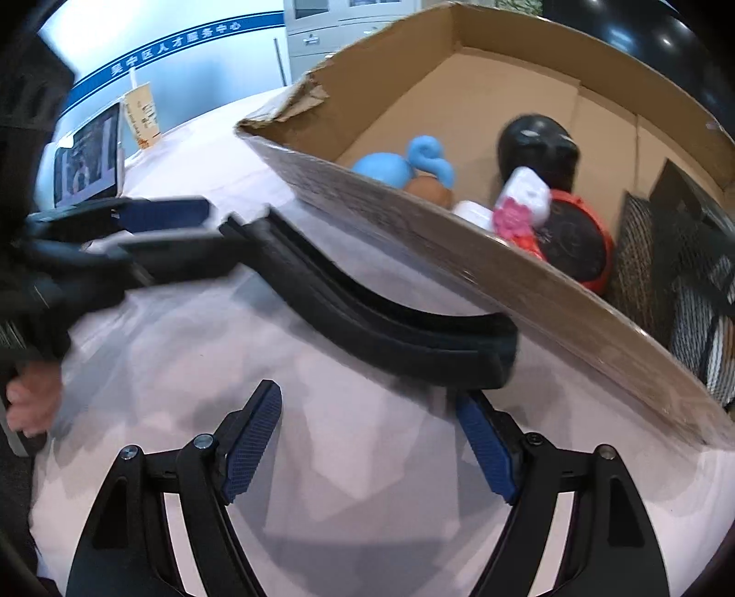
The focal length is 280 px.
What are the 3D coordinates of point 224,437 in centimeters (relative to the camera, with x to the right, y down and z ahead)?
(-4.6, 4.4, 7.7)

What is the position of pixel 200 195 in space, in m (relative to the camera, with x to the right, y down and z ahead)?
(-0.184, -0.121, 0.260)

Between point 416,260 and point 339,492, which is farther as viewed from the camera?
point 416,260

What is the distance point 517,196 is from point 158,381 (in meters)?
0.236

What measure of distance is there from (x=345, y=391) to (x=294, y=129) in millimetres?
188

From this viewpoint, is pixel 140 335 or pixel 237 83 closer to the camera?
pixel 140 335

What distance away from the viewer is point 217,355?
14.9 cm

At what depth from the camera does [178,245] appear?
0.273 feet

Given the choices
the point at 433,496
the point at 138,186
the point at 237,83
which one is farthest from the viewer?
the point at 237,83

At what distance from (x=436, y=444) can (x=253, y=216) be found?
222mm

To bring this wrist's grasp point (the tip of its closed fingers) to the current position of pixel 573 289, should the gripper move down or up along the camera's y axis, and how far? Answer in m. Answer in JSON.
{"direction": "up", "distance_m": 0.041}

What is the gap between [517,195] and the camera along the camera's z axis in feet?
0.430

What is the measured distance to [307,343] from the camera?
0.154 m

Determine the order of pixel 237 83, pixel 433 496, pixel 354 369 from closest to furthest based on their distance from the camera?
1. pixel 433 496
2. pixel 354 369
3. pixel 237 83

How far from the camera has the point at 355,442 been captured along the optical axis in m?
0.123

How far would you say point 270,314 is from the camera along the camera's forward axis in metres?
0.165

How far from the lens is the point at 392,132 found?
8.69 inches

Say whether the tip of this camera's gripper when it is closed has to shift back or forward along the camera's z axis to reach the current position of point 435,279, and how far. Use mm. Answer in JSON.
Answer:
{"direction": "forward", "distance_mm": 42}

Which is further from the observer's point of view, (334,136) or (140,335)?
(334,136)

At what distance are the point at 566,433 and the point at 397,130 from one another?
265 millimetres

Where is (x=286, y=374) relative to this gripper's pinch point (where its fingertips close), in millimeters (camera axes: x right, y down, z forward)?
(-43, 1, 14)

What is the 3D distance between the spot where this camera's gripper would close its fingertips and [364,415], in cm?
1.8

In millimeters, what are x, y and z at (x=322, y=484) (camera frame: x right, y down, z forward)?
(-20, 83, 111)

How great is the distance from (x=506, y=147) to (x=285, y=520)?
25.9 centimetres

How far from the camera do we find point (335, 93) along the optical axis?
0.188 metres

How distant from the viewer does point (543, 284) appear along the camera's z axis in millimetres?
89

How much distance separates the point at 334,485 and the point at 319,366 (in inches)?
2.45
